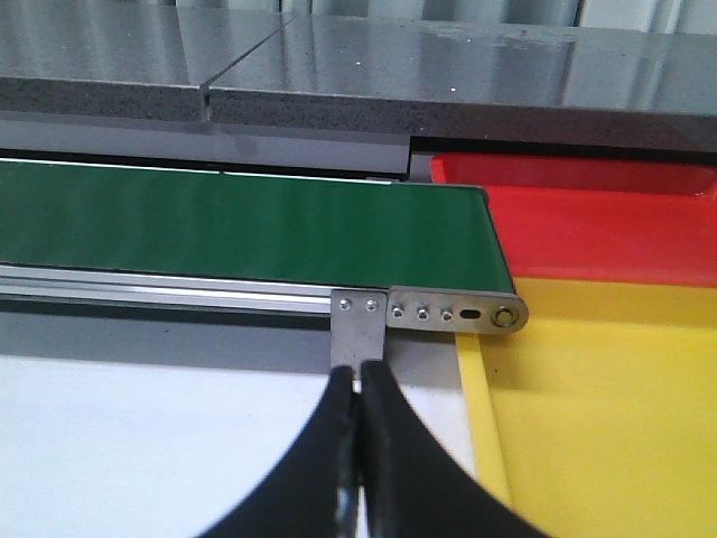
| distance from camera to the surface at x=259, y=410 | 32.9 cm. |
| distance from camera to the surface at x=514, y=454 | 30.4 cm. |
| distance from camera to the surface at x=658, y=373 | 36.3 cm. |
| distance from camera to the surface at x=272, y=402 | 33.5 cm. |
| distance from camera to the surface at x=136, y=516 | 26.9 cm. |
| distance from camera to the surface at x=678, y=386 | 35.4 cm. |
